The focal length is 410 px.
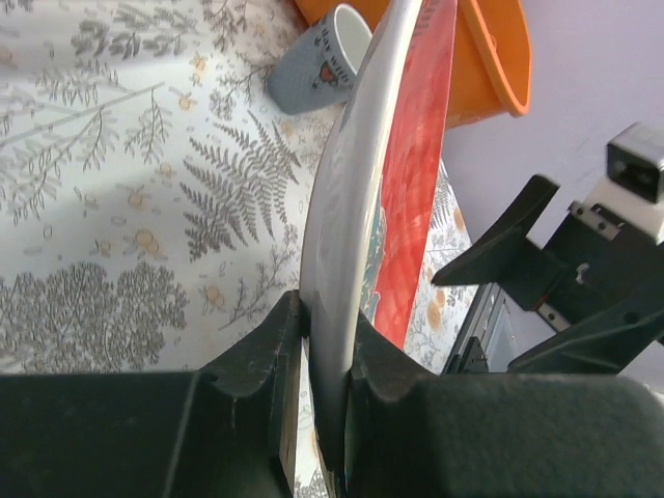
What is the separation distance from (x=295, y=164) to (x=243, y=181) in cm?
7.0

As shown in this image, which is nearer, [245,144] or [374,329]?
[374,329]

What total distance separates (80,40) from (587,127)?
65.4cm

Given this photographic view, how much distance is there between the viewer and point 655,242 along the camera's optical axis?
267 millimetres

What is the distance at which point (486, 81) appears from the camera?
373 mm

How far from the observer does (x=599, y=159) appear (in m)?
0.61

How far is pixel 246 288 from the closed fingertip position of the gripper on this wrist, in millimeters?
169

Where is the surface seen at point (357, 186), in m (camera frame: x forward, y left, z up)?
(0.096, -0.008, 0.016)

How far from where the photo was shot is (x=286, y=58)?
34.7 cm

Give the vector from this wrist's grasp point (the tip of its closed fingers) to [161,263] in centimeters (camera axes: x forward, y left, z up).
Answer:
(10.8, 10.2, 1.1)

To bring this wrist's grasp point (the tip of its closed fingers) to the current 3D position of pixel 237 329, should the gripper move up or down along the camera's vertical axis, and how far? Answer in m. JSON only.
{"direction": "down", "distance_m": 0.037}

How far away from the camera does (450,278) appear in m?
0.33

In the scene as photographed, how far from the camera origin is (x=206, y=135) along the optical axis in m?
0.30

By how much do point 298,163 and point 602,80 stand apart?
0.49m

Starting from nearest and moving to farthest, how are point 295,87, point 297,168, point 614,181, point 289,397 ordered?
1. point 289,397
2. point 614,181
3. point 295,87
4. point 297,168

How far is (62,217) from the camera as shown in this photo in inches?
8.57

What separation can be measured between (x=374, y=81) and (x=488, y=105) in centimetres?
35.2

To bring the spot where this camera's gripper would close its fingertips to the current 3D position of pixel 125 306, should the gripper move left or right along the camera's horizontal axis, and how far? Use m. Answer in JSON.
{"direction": "left", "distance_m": 0.114}

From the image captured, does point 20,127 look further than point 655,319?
No

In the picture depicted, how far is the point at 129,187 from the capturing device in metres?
0.25

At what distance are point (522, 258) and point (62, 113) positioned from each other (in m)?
0.34

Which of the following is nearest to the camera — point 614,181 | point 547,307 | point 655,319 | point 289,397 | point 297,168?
point 289,397

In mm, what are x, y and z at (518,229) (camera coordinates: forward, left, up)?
(322, -155, 18)

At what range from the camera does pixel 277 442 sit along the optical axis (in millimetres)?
67

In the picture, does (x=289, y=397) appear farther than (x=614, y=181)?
No

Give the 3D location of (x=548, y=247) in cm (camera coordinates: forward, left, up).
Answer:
(32.9, -18.3, 0.4)

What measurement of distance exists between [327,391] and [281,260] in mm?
247
